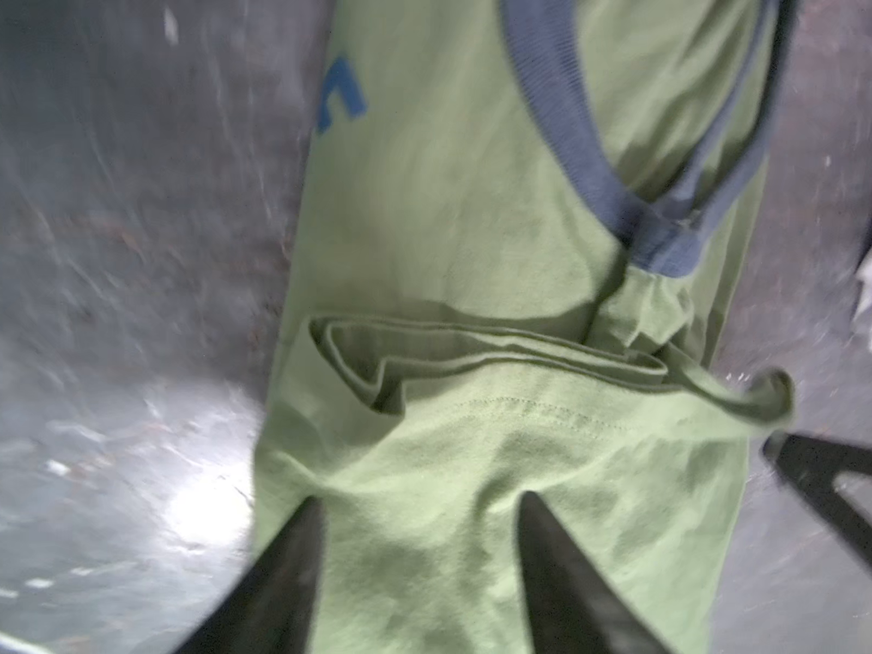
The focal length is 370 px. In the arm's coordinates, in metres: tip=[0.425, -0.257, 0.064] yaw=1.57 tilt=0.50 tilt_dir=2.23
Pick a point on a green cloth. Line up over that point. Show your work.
Green cloth: at (488, 366)
Spot straight below the gripper: (379, 461)
Gap right in the image: about 0.039 m
Gap up in the image: about 0.028 m
Image right, in the arm's axes = (cos(yaw), sin(yaw)) = (cos(1.57), sin(1.57)) = (0.001, 1.000)
Image up, in the arm's axes = (-sin(yaw), cos(yaw)) = (-1.000, 0.001)
Move = gap right * image right + gap up * image up = 0.039 * (0.001, 1.000) + 0.028 * (-1.000, 0.001) = (-0.028, 0.039) m
Goal = tip + move = (0.425, -0.257) + (-0.028, 0.039) = (0.397, -0.218) m
Distance to move = sqrt((-0.028)^2 + 0.039^2) = 0.048 m
Lined up to begin with (within 0.02 m)? 0.048 >= 0.02, so no
